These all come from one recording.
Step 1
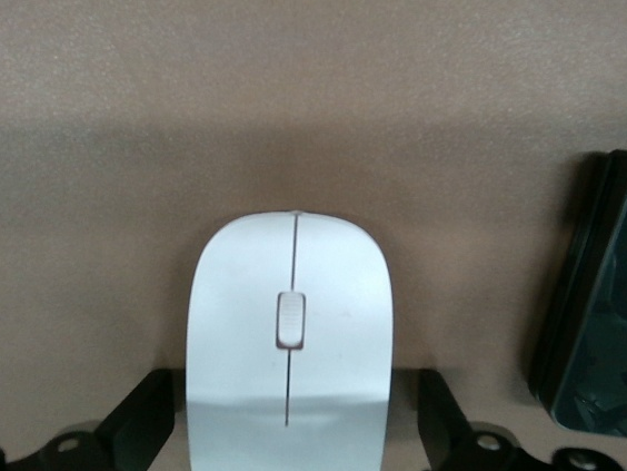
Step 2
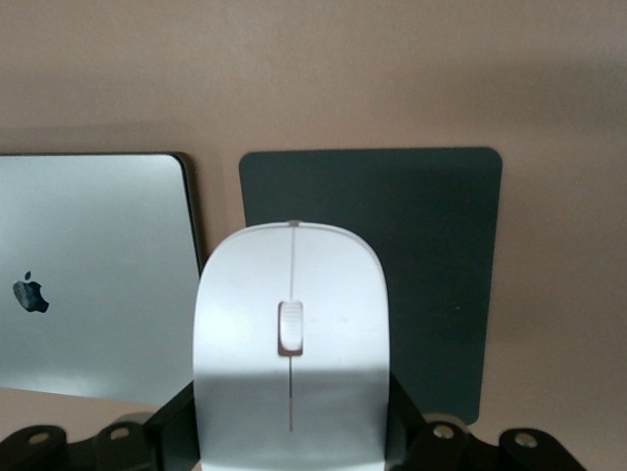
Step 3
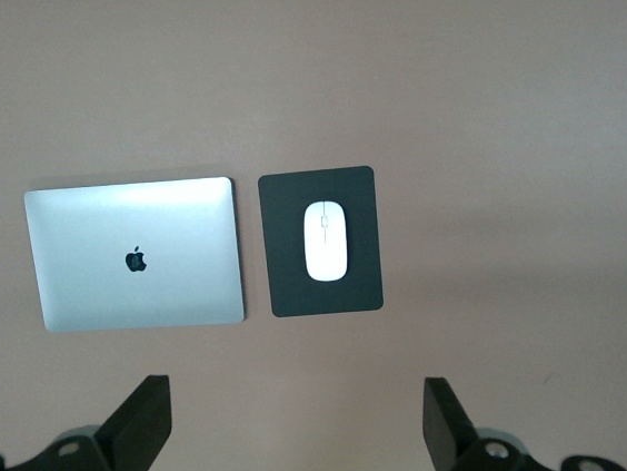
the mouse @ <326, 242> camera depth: 61 centimetres.
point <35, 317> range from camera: 66 centimetres.
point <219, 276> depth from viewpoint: 63 centimetres.
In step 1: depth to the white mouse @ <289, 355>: 11 centimetres.
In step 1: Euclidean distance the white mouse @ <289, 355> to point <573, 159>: 10 centimetres.
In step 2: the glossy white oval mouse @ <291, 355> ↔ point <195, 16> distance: 22 centimetres.
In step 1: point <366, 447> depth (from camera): 12 centimetres.
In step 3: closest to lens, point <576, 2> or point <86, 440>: Point <86, 440>.
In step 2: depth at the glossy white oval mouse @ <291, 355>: 12 centimetres.
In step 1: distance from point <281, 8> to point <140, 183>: 6 centimetres.
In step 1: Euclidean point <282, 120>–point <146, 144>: 4 centimetres.
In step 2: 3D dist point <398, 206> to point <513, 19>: 12 centimetres.
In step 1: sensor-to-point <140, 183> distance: 12 centimetres.
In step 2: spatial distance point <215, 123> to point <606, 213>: 24 centimetres.
